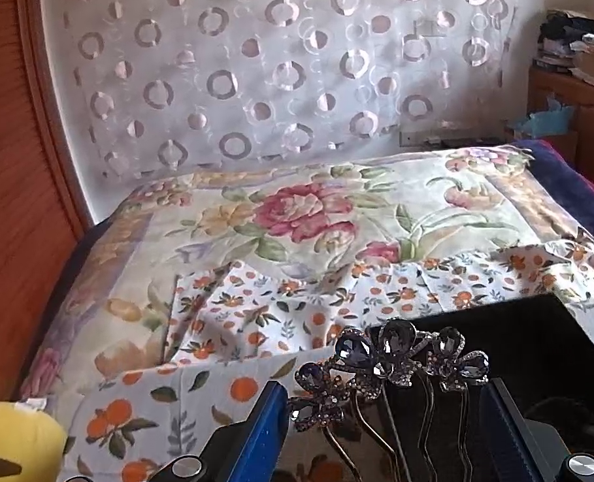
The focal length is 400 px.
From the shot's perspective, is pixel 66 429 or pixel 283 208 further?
pixel 283 208

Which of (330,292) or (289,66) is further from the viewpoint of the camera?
(289,66)

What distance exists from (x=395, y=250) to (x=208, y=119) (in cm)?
141.4

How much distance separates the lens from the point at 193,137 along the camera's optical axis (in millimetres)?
1968

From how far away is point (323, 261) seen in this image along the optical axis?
0.87 m

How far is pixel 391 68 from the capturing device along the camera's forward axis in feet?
6.03

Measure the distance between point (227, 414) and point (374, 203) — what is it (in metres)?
0.86

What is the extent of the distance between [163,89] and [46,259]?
1.19 metres

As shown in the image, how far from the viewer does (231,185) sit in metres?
1.28

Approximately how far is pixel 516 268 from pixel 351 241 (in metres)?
0.37

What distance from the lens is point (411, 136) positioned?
201.8 cm

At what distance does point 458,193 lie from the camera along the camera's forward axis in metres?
1.03

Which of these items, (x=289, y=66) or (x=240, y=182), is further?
(x=289, y=66)

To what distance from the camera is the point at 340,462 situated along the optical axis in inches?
8.37

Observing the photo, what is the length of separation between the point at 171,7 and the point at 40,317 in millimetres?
1488

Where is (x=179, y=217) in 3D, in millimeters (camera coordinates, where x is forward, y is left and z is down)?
(1126, 341, -73)

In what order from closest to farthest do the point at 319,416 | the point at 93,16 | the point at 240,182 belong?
the point at 319,416, the point at 240,182, the point at 93,16

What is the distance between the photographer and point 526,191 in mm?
1016

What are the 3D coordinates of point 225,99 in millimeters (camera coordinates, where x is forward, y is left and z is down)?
(1882, 372, -692)

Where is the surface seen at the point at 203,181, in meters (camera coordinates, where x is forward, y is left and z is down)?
(1.314, 0.316, -0.198)

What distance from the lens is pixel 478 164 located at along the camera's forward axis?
1175mm

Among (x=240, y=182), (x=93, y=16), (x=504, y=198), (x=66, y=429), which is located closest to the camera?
(x=66, y=429)

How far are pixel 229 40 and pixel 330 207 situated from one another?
3.872 ft
